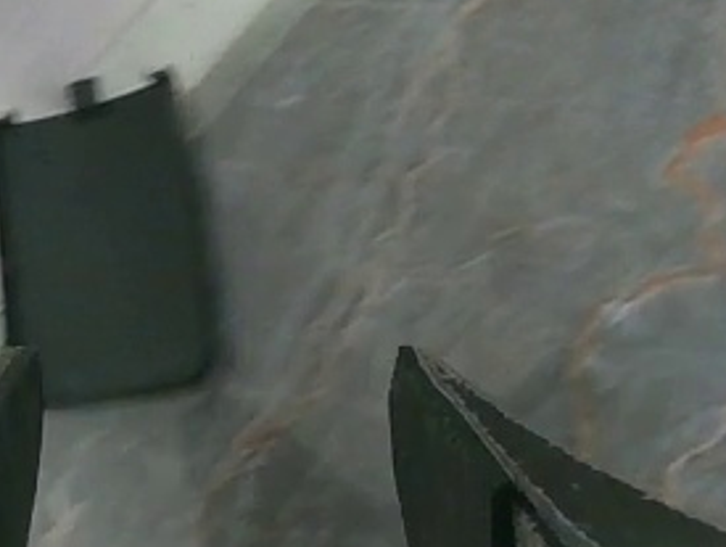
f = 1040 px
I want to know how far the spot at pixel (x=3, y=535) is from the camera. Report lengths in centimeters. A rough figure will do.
Approximately 12 centimeters
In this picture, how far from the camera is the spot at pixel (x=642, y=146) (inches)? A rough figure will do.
Approximately 7 inches
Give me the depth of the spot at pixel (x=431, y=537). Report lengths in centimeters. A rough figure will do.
Approximately 13 centimeters
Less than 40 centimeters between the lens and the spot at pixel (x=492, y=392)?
Yes
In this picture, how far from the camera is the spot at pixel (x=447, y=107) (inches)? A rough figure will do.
Approximately 7 inches
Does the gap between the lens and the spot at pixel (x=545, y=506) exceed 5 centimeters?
Yes
